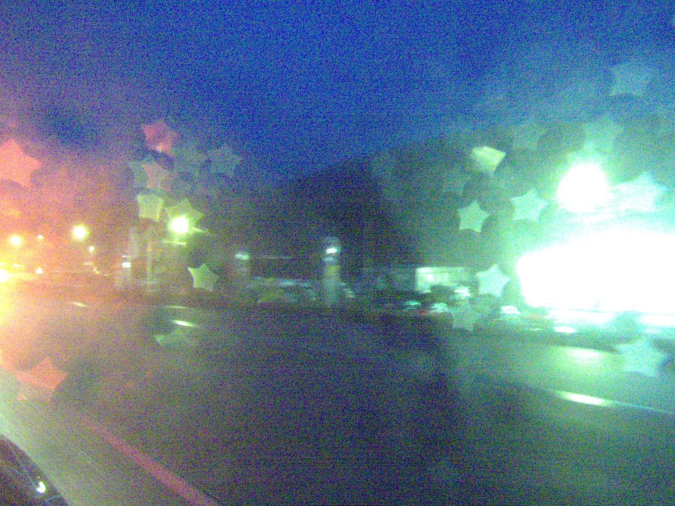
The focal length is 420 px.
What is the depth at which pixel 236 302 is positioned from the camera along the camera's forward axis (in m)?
13.8

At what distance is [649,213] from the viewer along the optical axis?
83.7 ft

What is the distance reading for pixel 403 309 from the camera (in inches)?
425

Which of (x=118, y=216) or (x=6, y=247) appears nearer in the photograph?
(x=6, y=247)

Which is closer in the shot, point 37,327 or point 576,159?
point 37,327

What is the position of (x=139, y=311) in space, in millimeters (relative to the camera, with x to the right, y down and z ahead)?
(-5318, 1539, 11562)

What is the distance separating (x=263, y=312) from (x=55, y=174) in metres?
9.86

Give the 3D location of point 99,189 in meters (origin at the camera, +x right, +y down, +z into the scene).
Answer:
(-9.79, -2.52, 17.70)

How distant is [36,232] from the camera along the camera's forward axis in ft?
101

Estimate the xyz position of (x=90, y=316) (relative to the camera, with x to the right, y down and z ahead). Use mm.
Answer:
(-6198, 1562, 10829)

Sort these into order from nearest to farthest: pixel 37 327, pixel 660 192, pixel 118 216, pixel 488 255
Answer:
pixel 37 327, pixel 660 192, pixel 488 255, pixel 118 216

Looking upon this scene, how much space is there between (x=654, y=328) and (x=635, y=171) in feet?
63.8

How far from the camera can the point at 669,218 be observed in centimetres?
2262

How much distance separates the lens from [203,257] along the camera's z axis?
71733mm

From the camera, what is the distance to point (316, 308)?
1192 cm

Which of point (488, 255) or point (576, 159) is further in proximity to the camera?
point (488, 255)

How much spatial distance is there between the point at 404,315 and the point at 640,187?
20514 mm

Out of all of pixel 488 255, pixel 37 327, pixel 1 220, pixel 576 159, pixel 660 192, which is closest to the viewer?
pixel 37 327

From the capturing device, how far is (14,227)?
3032cm

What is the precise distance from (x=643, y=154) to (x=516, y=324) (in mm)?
17733

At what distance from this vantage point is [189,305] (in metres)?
13.7

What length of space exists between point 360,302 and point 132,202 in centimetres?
7841

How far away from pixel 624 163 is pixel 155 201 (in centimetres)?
6694
